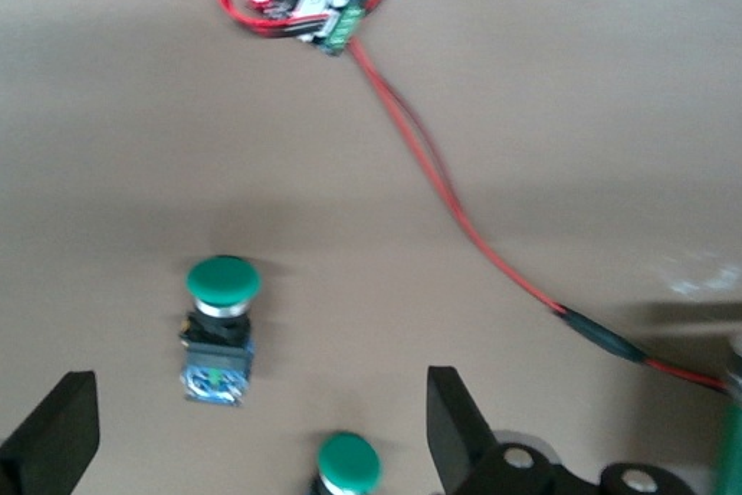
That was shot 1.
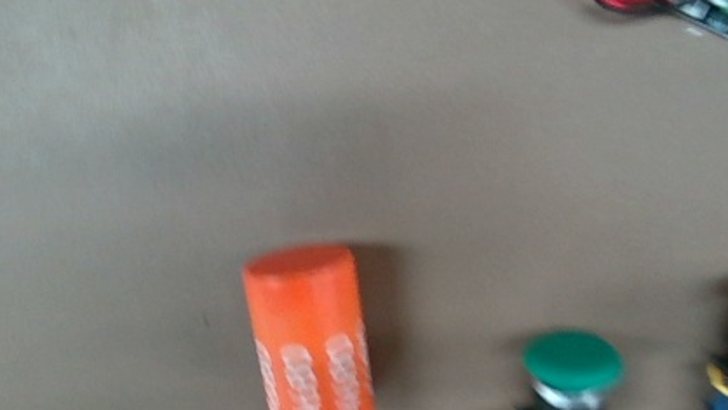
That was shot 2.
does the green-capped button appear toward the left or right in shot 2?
right
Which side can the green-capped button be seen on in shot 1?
left
